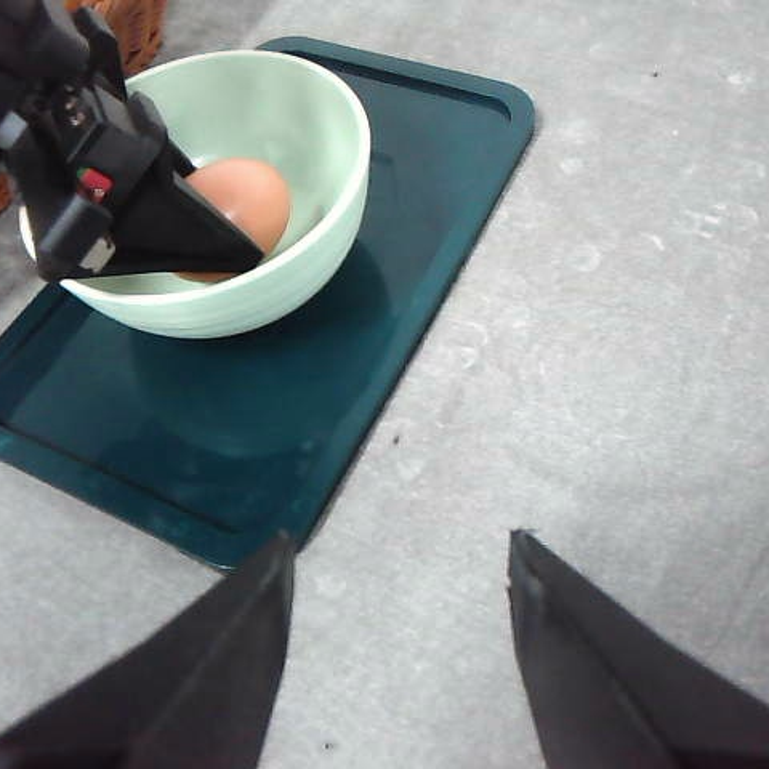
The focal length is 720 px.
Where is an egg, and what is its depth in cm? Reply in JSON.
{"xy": [244, 188], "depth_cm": 28.6}
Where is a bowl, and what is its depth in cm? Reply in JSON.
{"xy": [276, 108], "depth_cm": 30.7}
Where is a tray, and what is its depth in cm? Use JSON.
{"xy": [218, 444], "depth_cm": 27.8}
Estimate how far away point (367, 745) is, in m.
0.23
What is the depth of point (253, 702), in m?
0.10
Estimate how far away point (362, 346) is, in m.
0.30
